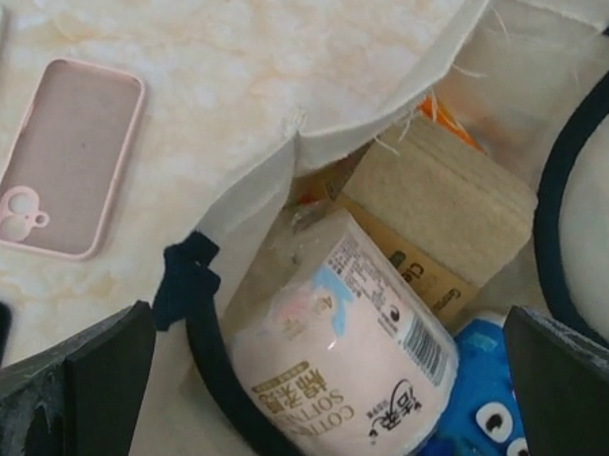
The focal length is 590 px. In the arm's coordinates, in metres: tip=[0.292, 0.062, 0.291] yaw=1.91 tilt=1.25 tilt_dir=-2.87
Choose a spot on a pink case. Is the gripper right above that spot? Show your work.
Pink case: pixel (72, 144)
Going straight down, the gripper lands at: (267, 390)
Offset right in the image ≈ -0.143 m
Offset up in the image ≈ 0.186 m
Image right, in the arm's axes = (cos(yaw), sin(yaw)) = (cos(1.91), sin(1.91)) = (-0.333, 0.943)
Image up, in the arm's axes = (-sin(yaw), cos(yaw)) = (-0.943, -0.333)
Move = offset right × image right + offset up × image up = -0.143 × (-0.333, 0.943) + 0.186 × (-0.943, -0.333) = (-0.128, -0.197) m
New position = tip + move = (0.292, 0.062) + (-0.128, -0.197) = (0.164, -0.135) m
Distance to move = √((-0.128)² + (-0.197)²) = 0.235 m
Lined up (within 0.02 m)? 0.235 ≥ 0.02, so no
